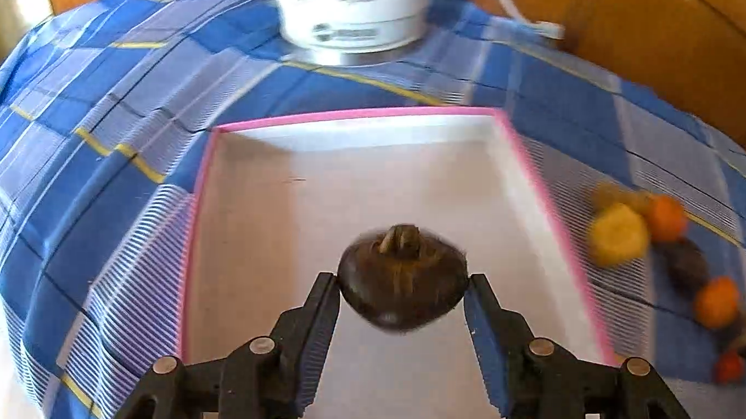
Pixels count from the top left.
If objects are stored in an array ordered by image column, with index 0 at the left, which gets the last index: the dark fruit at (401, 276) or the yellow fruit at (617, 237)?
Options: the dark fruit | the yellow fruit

the yellow fruit

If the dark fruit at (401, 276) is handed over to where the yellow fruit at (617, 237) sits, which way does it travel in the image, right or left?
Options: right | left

right

